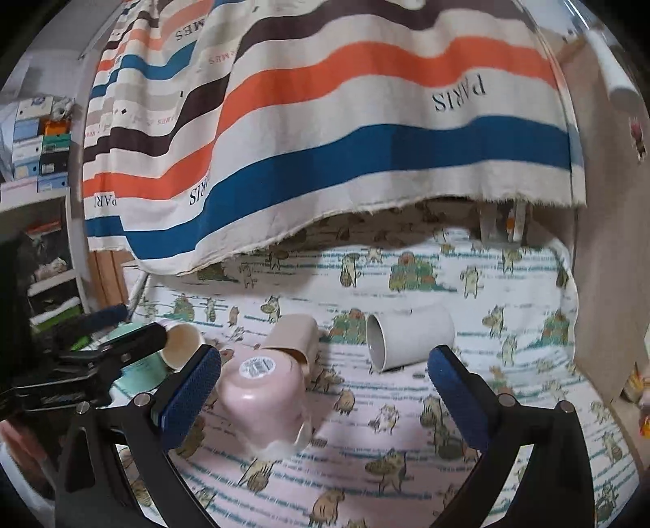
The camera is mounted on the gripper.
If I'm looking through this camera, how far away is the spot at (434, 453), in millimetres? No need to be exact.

175 mm.

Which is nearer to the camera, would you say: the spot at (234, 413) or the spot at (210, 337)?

The spot at (234, 413).

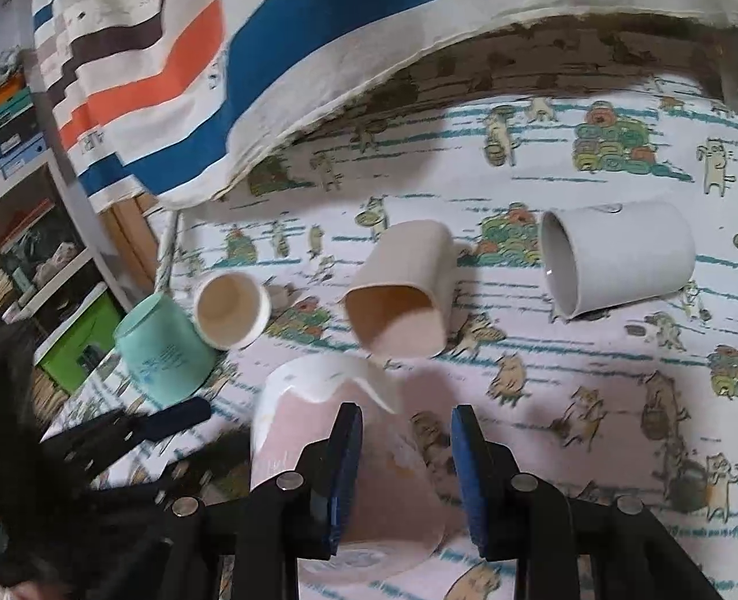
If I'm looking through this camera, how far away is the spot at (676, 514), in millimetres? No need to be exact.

99 mm.

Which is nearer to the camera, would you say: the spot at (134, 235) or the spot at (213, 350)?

The spot at (213, 350).

